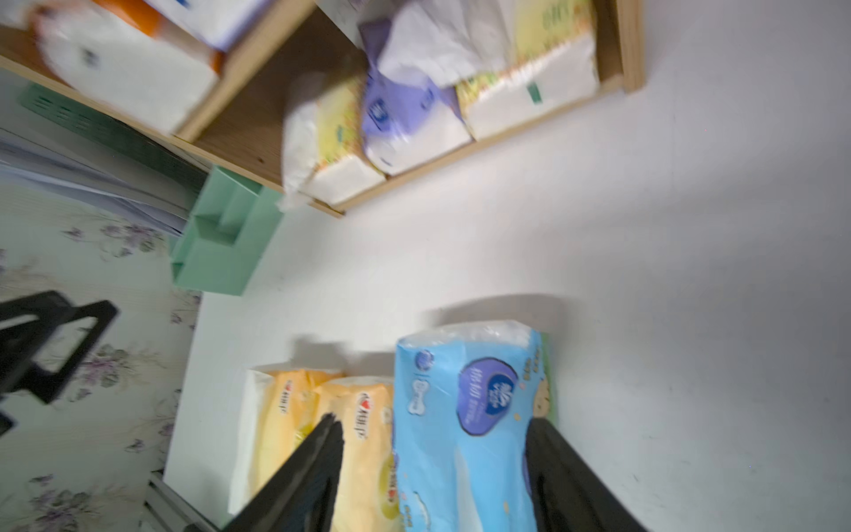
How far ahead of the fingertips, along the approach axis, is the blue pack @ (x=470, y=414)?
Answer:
about 6.4 centimeters
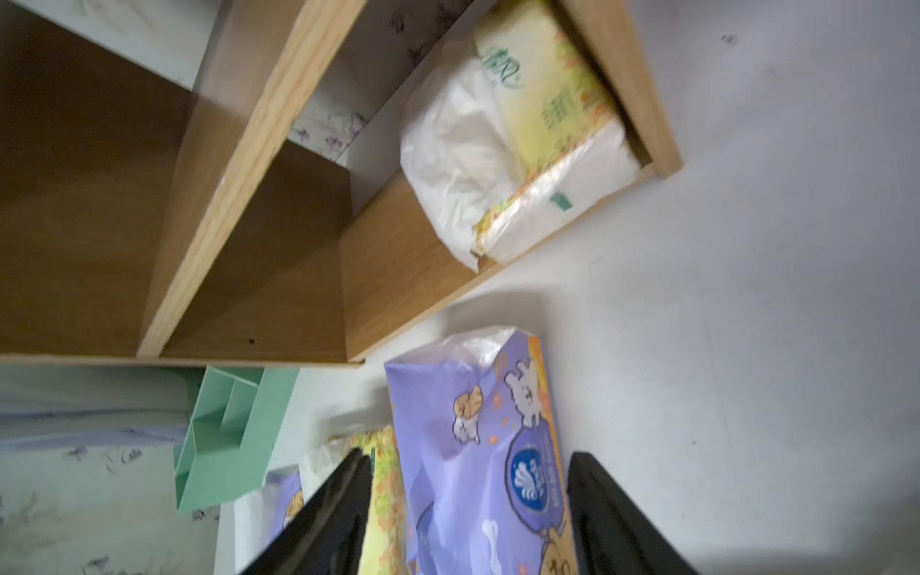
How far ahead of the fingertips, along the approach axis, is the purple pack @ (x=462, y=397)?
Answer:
about 7.1 centimeters
